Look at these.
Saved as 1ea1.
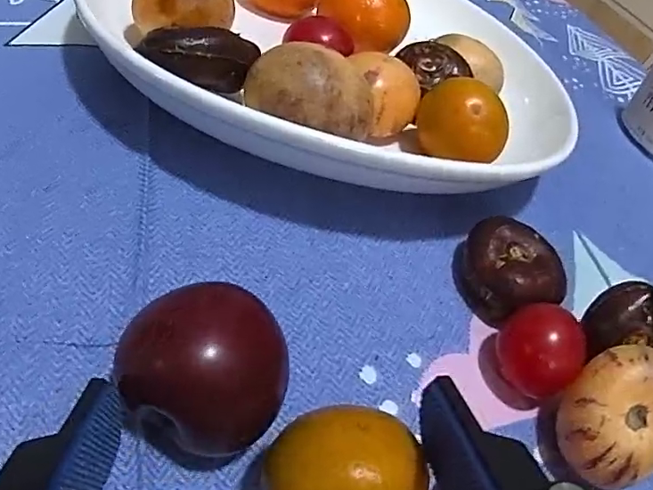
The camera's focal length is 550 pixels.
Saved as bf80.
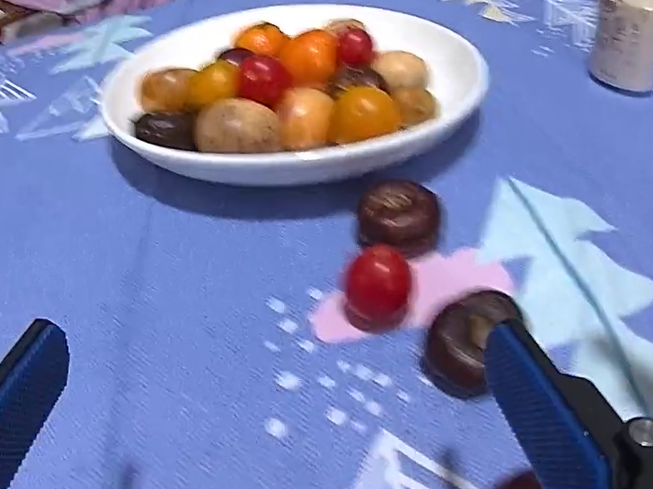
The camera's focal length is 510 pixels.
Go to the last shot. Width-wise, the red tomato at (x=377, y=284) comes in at 0.03 m.
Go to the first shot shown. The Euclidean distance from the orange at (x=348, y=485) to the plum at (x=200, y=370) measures 0.04 m.
